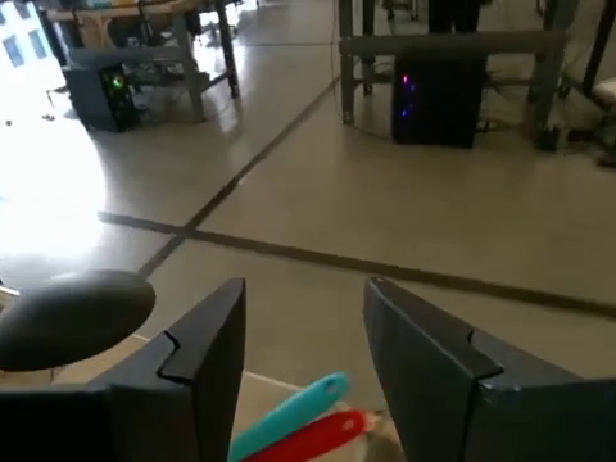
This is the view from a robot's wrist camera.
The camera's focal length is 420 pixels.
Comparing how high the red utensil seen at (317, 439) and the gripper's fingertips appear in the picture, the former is lower.
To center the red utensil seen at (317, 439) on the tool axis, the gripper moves 0.013 m to the right and 0.127 m down.
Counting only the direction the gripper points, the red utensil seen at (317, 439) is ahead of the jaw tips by 0.072 m.
